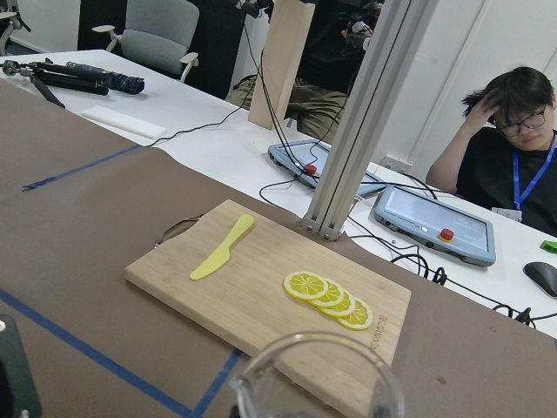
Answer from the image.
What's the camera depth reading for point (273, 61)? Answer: 1.25 meters.
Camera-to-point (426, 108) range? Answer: 2.36 meters.
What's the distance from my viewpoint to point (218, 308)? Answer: 0.47 meters.
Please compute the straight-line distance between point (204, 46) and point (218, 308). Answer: 2.40 meters.
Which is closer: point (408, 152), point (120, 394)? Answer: Point (120, 394).
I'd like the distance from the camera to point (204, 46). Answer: 2.54 meters.
